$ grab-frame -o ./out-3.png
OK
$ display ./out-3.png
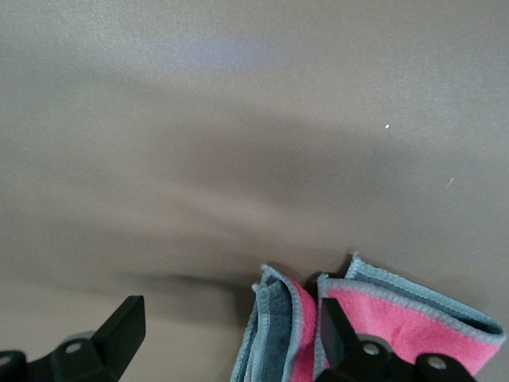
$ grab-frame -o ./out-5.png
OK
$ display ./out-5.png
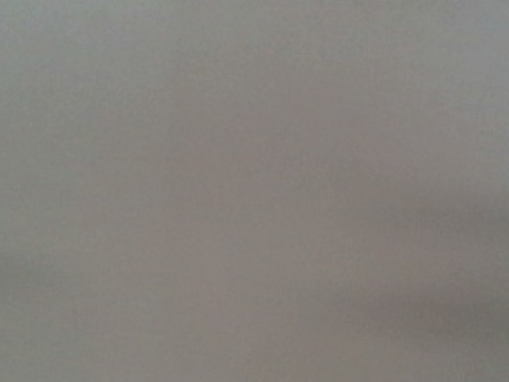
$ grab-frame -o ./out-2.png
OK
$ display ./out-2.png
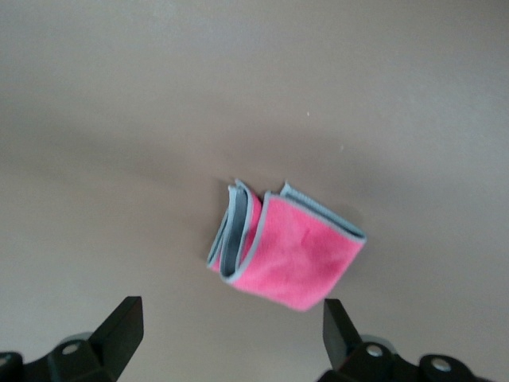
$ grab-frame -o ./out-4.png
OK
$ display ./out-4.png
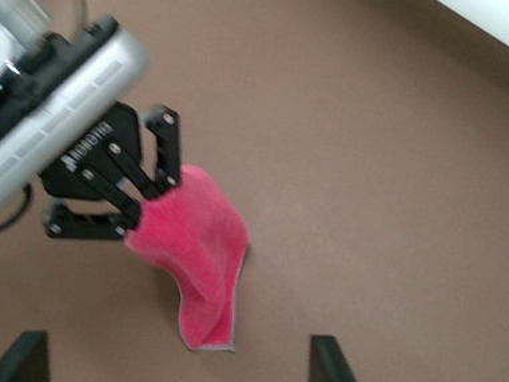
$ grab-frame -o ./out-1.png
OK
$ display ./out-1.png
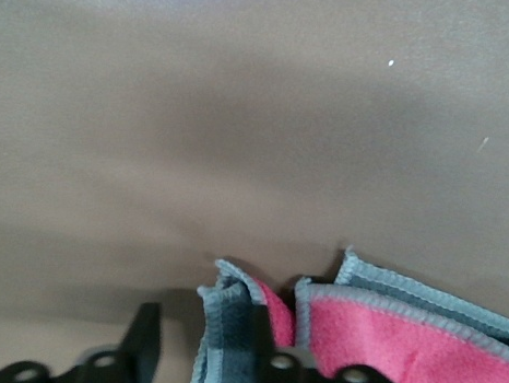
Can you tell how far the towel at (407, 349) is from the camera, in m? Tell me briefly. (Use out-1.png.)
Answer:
I'd estimate 0.187 m.
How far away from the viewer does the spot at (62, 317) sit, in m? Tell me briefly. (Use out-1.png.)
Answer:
0.170 m, roughly.
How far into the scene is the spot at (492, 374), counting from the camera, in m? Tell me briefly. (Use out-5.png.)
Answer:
0.601 m.
